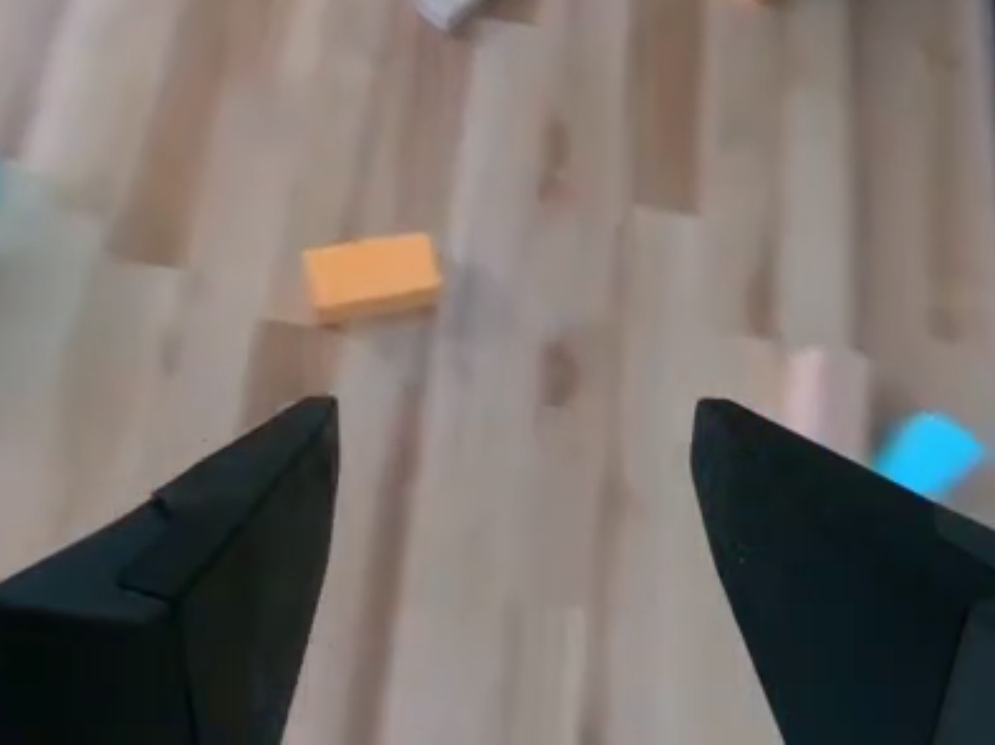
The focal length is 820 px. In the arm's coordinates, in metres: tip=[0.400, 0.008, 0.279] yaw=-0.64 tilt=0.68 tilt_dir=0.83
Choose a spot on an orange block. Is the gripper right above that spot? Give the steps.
Orange block: at (375, 279)
Where the gripper would land: (428, 536)
Error right in the image ≈ -0.027 m
Error up in the image ≈ 0.115 m
Image right, in the arm's axes = (cos(yaw), sin(yaw)) = (cos(-0.64), sin(-0.64)) = (0.802, -0.597)
Image up, in the arm's axes = (-sin(yaw), cos(yaw)) = (0.597, 0.802)
Move = error right × image right + error up × image up = -0.027 × (0.802, -0.597) + 0.115 × (0.597, 0.802) = (0.047, 0.108) m
Target = tip + move = (0.400, 0.008) + (0.047, 0.108) = (0.447, 0.116) m
Distance to move = √(0.047² + 0.108²) = 0.118 m
Lined up (within 0.02 m)? 0.118 ≥ 0.02, so no
